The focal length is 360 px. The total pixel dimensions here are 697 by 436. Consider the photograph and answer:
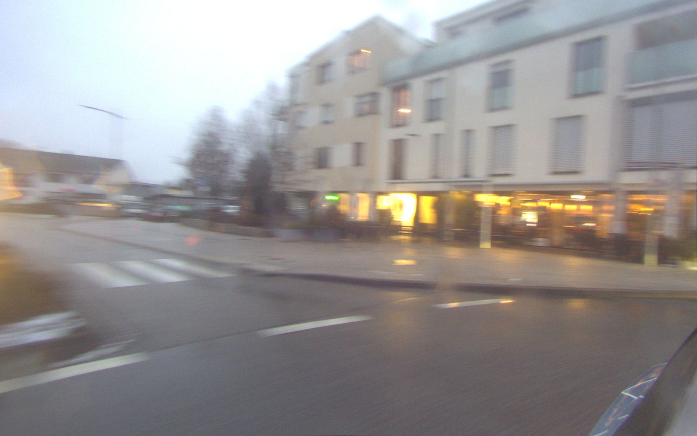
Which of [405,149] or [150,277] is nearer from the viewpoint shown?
[150,277]

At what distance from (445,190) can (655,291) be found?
48.1 ft

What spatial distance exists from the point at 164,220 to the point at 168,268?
2225 centimetres

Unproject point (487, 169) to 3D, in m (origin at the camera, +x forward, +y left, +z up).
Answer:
(18.38, -7.34, 2.16)

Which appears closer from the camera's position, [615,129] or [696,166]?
[696,166]

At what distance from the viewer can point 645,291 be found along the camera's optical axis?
7.17 metres

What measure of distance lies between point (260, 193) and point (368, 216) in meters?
8.23

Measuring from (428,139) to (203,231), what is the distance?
14150 millimetres

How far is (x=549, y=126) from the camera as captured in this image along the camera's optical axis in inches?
643

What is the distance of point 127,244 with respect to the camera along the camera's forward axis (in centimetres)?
1492

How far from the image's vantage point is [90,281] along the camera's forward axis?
7.13m

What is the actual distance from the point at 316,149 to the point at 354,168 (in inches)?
181

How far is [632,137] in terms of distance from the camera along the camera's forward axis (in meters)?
14.0

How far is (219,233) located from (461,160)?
1384cm

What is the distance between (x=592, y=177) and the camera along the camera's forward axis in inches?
596

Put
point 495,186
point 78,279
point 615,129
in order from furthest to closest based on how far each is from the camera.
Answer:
1. point 495,186
2. point 615,129
3. point 78,279

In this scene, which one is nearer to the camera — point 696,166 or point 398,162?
point 696,166

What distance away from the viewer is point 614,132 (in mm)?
14587

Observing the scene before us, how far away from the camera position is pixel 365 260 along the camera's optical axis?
10.6m

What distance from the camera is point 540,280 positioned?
7663mm

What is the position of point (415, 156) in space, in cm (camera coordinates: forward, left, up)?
(2158, -427, 329)

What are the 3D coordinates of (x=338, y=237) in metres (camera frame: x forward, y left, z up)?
(16.60, 0.25, -1.05)

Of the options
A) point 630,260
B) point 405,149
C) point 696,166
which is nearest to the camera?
point 630,260
